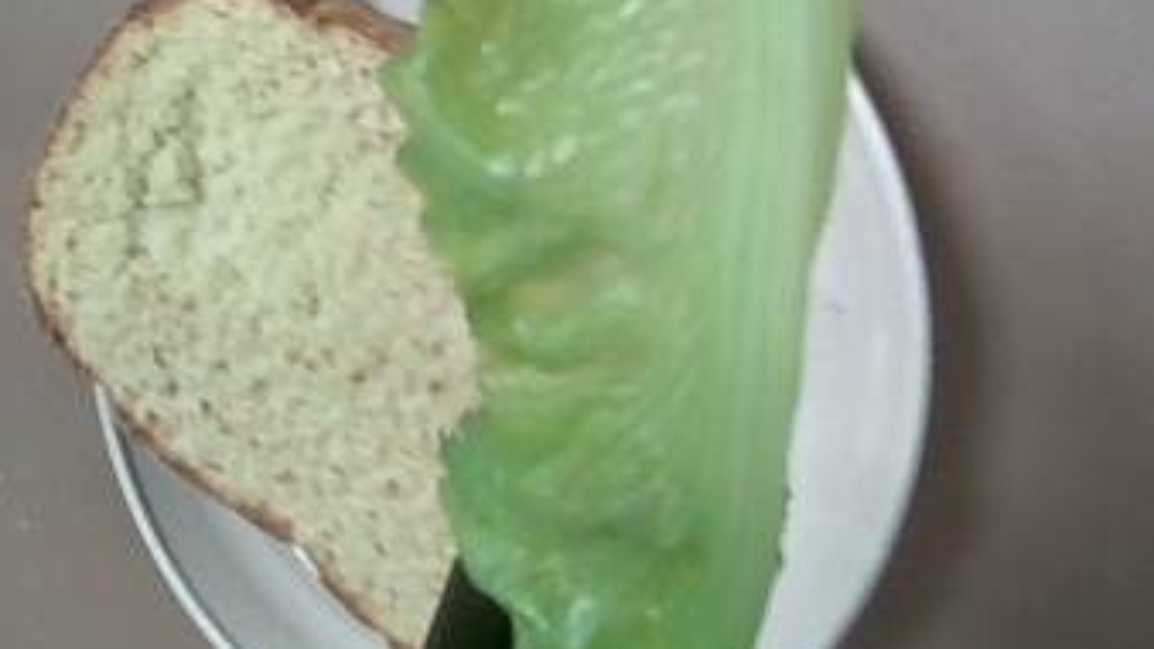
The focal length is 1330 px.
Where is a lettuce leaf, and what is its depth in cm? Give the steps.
Location: (640, 254)
Opposite edges: (413, 185), (815, 250)
Size in pixels = √((815 − 413)² + (250 − 185)²) = 407 px
Actual size ≈ 4.0 cm
Depth = focal length × actual size / size in pixels = 1330 × 4.0 / 407 = 13.1 cm
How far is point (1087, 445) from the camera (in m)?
0.252
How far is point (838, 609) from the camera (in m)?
0.245
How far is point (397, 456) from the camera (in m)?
0.279
